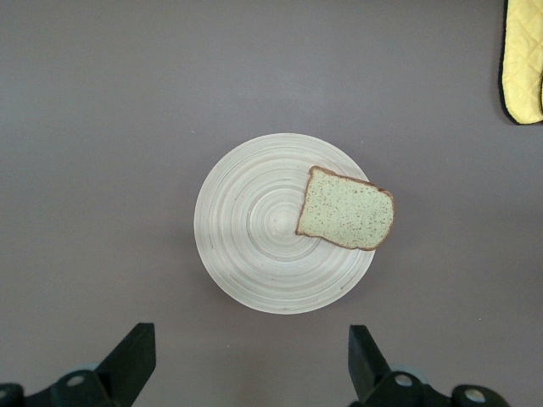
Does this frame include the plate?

Yes

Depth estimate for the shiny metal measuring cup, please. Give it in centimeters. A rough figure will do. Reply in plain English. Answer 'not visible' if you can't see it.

not visible

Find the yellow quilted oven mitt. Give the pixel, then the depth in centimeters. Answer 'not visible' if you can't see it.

x=523, y=58, 50 cm

